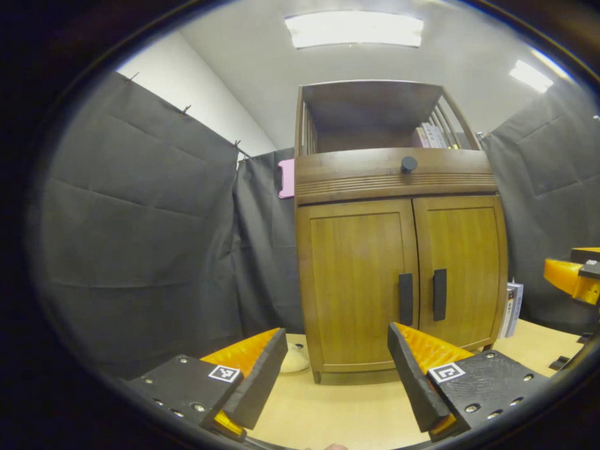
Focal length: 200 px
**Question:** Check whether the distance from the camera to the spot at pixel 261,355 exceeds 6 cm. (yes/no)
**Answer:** yes

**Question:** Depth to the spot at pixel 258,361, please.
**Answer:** The depth is 7.6 cm.

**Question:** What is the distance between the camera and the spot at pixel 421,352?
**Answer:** 6.6 cm from the camera.

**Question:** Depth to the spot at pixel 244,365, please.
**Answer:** Depth: 7.0 cm.

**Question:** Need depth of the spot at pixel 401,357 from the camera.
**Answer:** The camera is 7.2 cm from the spot at pixel 401,357.

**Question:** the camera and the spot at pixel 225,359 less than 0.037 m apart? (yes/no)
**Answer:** no

